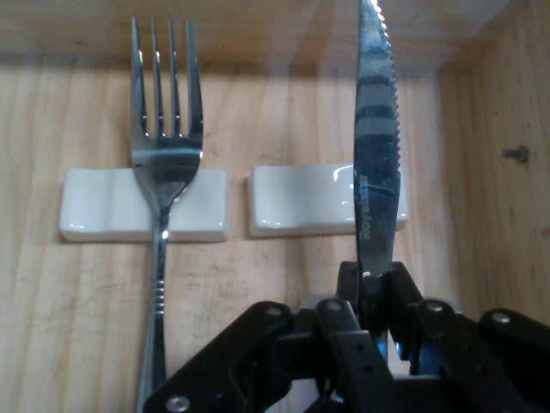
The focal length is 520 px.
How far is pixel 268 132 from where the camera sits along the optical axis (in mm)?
271

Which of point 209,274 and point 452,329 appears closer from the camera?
point 452,329

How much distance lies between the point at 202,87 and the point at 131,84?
0.045 meters

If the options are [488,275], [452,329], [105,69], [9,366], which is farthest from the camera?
[105,69]

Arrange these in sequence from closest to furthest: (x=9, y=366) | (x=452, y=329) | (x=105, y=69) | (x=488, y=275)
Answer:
(x=452, y=329) < (x=9, y=366) < (x=488, y=275) < (x=105, y=69)

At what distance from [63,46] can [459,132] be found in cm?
20.9

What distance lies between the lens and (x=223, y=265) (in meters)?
0.248

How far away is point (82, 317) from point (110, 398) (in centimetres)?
3.8

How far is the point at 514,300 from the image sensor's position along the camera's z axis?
23.0 cm

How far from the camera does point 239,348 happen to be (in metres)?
0.122

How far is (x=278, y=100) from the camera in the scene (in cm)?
27.6

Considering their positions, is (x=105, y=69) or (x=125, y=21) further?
(x=105, y=69)

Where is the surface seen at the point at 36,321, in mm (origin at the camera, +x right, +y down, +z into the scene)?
(-107, 52, 234)

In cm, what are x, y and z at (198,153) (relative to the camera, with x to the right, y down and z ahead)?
(-3.5, -2.4, 24.0)

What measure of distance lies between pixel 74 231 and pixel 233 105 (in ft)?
0.334

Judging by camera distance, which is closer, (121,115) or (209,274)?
(209,274)

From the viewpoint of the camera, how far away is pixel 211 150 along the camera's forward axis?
26.6cm

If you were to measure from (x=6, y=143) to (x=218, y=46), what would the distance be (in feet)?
0.378

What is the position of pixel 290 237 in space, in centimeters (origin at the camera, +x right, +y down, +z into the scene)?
(0.7, 1.5, 25.4)

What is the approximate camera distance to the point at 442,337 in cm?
11.9

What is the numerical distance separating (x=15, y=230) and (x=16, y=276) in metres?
0.022

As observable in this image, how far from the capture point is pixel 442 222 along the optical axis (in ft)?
0.857

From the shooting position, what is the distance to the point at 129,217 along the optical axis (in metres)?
0.235
